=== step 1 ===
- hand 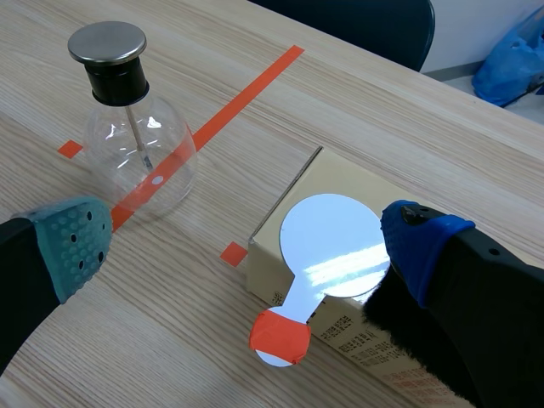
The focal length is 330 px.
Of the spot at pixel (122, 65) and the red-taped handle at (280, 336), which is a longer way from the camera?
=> the spot at pixel (122, 65)
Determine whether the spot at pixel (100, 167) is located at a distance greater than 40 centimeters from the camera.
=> no
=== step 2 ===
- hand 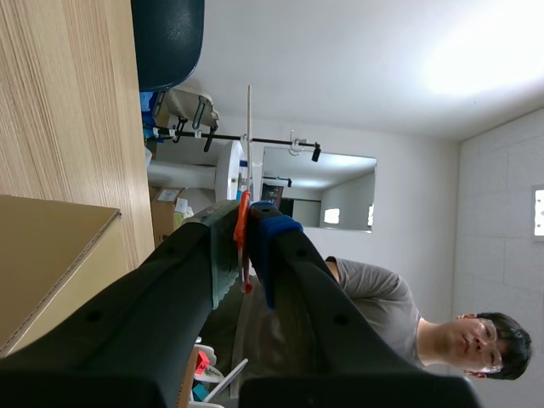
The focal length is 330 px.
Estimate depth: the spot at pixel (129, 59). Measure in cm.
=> 41.3 centimeters
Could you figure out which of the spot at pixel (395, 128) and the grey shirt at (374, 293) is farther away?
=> the spot at pixel (395, 128)
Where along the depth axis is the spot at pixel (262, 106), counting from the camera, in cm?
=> 227.7 centimeters
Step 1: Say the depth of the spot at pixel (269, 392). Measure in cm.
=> 25.1 centimeters
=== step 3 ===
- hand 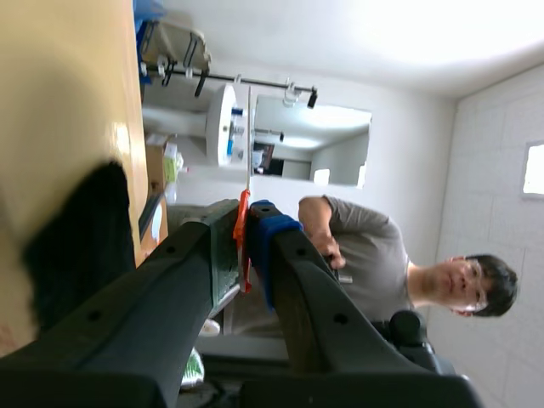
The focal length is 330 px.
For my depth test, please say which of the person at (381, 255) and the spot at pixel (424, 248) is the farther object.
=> the spot at pixel (424, 248)
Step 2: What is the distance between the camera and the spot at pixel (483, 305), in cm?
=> 217.4 centimeters
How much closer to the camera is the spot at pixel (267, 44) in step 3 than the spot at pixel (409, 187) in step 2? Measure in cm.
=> 49.0 centimeters
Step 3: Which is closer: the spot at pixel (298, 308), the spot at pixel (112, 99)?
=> the spot at pixel (298, 308)
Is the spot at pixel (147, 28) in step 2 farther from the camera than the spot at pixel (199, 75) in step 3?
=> no
